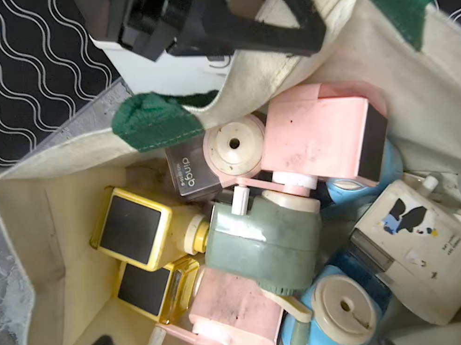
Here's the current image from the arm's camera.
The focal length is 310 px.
> Suppose I rotate this shot 90° counterclockwise to make it portrait. Will the pink sharpener seen at x=233, y=315 sit lower or higher in the frame than the yellow sharpener seen at x=159, y=292?
Higher
> A point one quarter of the way from the pink sharpener seen at x=233, y=315 toward the yellow sharpener seen at x=159, y=292 lies on which side of the pink sharpener seen at x=233, y=315, right or left?
Left
